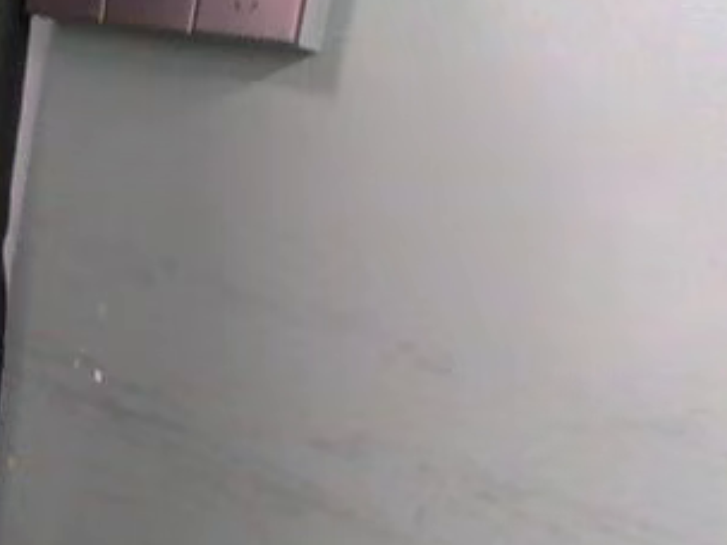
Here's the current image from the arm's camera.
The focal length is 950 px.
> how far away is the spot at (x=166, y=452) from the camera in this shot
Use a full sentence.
The spot at (x=166, y=452) is at a depth of 76 centimeters.
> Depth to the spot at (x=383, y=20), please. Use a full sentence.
The spot at (x=383, y=20) is at a depth of 67 centimeters.
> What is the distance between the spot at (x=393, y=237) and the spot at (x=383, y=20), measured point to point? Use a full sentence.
The actual distance between the spot at (x=393, y=237) and the spot at (x=383, y=20) is close to 15 centimeters.
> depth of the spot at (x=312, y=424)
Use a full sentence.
From the lens, the spot at (x=312, y=424) is about 71 centimeters away.
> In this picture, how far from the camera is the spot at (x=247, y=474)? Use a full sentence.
Judging by eye, the spot at (x=247, y=474) is 73 centimeters from the camera.
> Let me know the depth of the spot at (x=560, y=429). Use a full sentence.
From the lens, the spot at (x=560, y=429) is about 64 centimeters away.
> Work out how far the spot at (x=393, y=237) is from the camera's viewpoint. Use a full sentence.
The z-distance from the camera to the spot at (x=393, y=237) is 68 centimeters.
